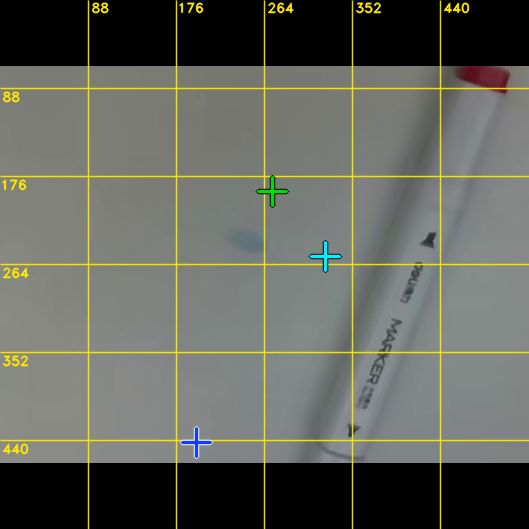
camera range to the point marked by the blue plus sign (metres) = 0.246
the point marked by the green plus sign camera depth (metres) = 0.217
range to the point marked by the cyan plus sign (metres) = 0.223
